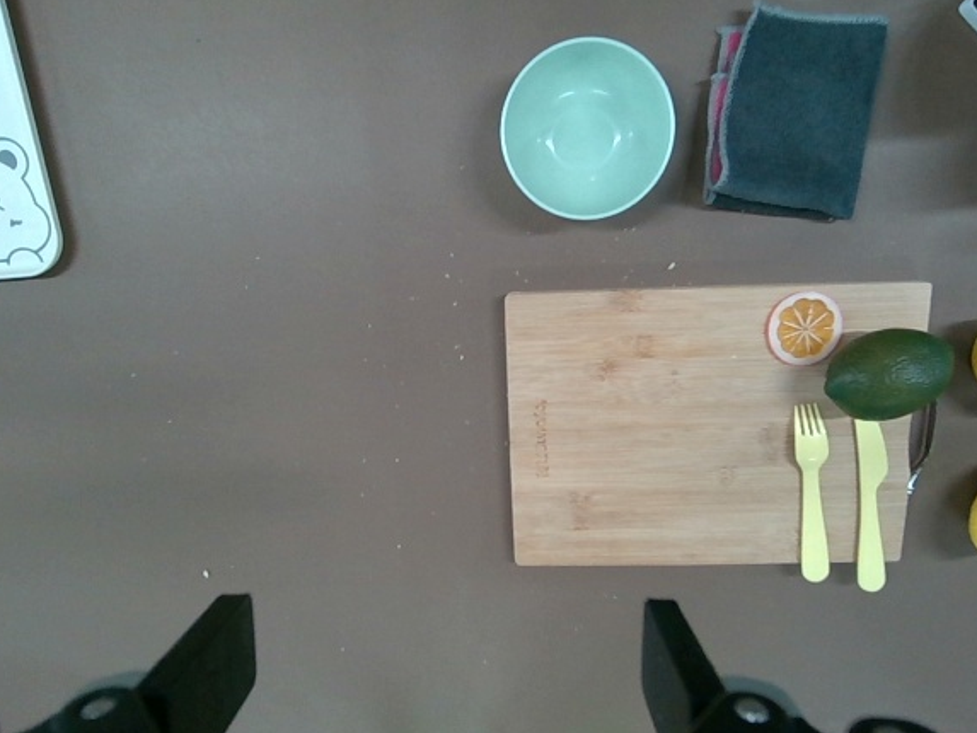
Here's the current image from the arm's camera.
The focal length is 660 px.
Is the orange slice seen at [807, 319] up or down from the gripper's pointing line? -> In the gripper frame, pointing straight at the orange slice seen at [807, 319] requires the gripper to move up.
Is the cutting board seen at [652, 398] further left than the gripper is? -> no
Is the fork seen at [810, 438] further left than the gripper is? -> no
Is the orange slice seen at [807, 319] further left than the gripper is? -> no
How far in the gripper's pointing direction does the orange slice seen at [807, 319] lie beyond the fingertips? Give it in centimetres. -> The orange slice seen at [807, 319] is 35.1 cm ahead.
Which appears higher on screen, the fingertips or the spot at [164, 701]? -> In the photo, the fingertips appear higher than the spot at [164, 701].
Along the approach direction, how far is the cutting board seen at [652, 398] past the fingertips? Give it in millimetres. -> 371 mm.
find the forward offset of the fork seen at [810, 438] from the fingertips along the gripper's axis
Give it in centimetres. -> 35.5 cm from the fingertips.
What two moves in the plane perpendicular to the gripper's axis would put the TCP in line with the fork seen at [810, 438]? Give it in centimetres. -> To center the fork seen at [810, 438] on the tool axis, the gripper moves 26.2 cm to the right and 3.3 cm down.
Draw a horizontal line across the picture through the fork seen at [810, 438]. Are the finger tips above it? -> No.
